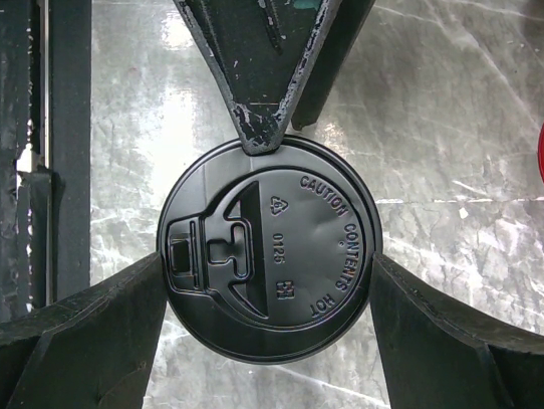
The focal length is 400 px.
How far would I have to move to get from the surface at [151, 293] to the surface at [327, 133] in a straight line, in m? 0.195 metres.
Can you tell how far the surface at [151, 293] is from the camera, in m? 0.104 metres.
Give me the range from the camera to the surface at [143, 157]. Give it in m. 0.272 metres.
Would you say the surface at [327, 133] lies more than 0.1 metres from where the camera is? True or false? True.
